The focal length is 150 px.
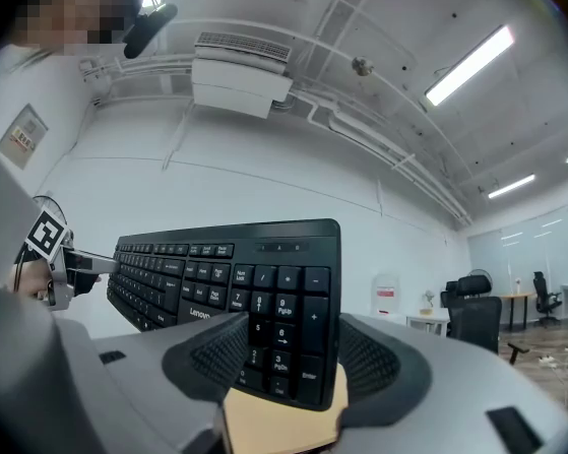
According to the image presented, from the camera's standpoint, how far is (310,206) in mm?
1502

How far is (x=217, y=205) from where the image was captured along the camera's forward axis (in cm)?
124.2

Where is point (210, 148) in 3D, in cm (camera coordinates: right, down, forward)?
(-72.8, -78.6, 138.7)

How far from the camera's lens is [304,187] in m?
1.552

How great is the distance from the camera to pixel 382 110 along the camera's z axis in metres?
1.652

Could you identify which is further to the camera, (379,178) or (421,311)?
(379,178)

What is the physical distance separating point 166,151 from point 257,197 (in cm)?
104.8

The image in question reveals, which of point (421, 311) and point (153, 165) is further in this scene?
point (421, 311)

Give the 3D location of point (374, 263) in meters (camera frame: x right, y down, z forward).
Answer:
(1.018, 0.402, 1.541)

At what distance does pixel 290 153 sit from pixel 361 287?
1.635 metres

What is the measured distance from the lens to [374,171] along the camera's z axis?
205.0cm

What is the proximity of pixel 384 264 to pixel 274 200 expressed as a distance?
1457 millimetres

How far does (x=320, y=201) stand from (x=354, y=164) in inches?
36.27

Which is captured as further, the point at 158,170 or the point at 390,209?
the point at 390,209

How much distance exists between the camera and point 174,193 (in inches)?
45.69

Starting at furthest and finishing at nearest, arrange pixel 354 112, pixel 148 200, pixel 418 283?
pixel 418 283
pixel 354 112
pixel 148 200

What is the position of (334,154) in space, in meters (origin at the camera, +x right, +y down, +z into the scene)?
(0.655, -0.953, 1.870)

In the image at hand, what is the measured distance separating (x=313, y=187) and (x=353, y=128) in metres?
0.806

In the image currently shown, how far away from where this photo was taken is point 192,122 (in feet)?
4.699

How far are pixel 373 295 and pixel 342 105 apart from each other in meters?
2.012

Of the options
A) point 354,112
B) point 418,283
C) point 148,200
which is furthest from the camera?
point 418,283

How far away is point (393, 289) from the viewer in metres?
1.224

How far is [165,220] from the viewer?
1.075 meters
